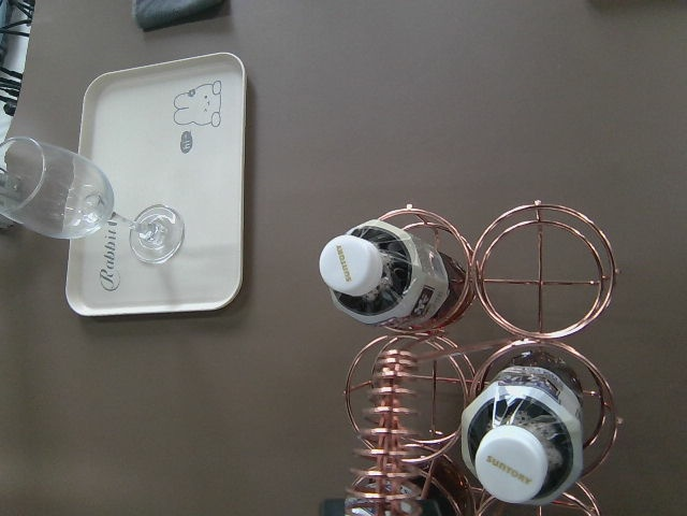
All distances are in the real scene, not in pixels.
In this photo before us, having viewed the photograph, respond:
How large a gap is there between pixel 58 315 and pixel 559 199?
57.3 cm

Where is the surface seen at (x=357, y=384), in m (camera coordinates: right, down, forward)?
(0.014, 0.122, 0.496)

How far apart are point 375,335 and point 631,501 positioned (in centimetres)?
26.2

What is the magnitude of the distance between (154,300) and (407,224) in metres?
0.296

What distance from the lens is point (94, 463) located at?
54.6 centimetres

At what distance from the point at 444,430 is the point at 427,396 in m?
0.034

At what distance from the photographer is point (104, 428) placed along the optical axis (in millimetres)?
551

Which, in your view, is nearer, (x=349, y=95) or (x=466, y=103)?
(x=466, y=103)

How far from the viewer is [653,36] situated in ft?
1.619

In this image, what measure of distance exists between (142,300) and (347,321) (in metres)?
0.240

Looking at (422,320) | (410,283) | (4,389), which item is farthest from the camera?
(4,389)

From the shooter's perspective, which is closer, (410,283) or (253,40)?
(410,283)

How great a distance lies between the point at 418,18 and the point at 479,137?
159mm

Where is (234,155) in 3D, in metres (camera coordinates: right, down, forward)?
(-0.126, -0.122, 0.577)

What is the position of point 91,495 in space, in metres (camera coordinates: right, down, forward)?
(-0.274, 0.254, 0.540)

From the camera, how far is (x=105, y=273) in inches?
23.07

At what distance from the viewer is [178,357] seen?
1.794 feet

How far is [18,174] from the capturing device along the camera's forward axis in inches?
15.90

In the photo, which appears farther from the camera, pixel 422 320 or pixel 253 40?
pixel 253 40

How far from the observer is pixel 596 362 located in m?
0.450

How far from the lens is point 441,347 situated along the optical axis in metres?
0.479

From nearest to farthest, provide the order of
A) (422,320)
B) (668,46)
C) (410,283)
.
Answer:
(410,283) → (422,320) → (668,46)

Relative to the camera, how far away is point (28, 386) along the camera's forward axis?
1.914 feet
